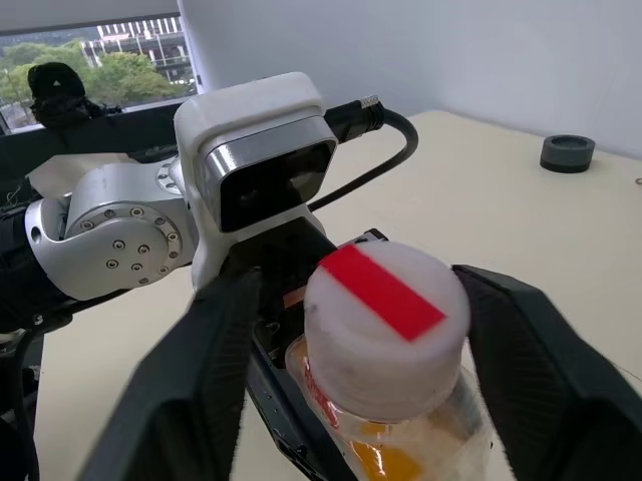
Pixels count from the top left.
Q1. How do point (566, 338) and point (284, 150) compare, which is closer to the camera?
A1. point (566, 338)

Q2. Tell me how far into the scene point (389, 381) sits, measured from the camera. In mm, please.
A2. 83

Q3. What is the Euclidean distance between point (360, 397) and point (196, 122), in mm?
A3. 88

